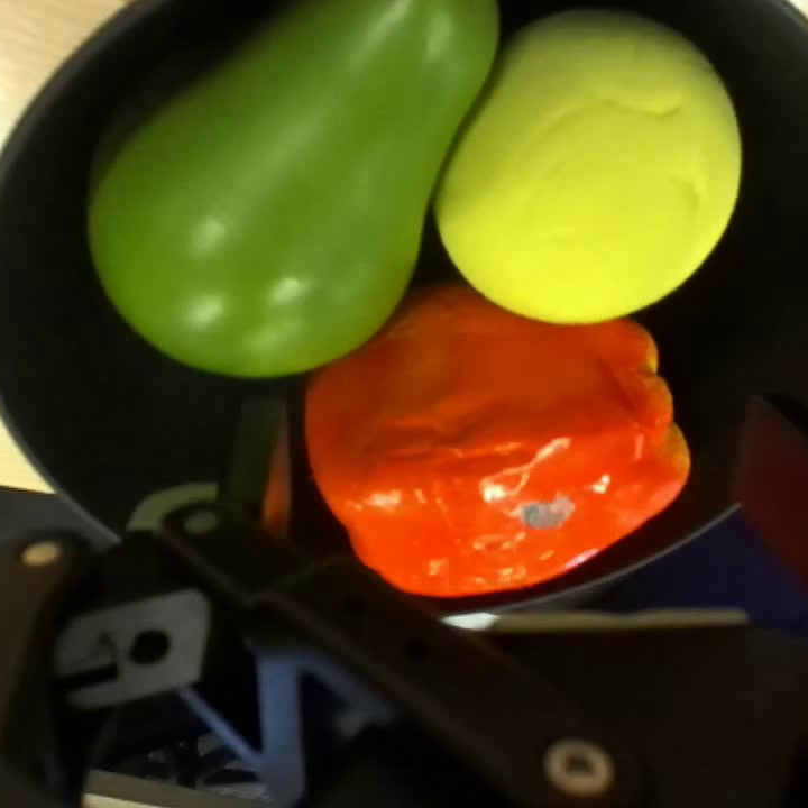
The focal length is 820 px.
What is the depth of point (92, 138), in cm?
15.3
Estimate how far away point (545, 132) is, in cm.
14.2
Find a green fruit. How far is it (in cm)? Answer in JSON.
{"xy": [264, 189], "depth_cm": 13.8}
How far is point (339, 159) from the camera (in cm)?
13.7
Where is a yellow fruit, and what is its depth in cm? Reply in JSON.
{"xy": [588, 192], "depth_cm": 14.3}
